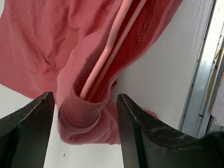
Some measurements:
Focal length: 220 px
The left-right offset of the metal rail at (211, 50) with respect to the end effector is 20.6 centimetres to the right.
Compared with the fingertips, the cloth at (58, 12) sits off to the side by 6.1 centimetres to the left.
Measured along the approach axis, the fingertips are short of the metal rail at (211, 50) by 18.0 centimetres.
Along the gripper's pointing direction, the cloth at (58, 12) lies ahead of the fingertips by 26.6 centimetres.
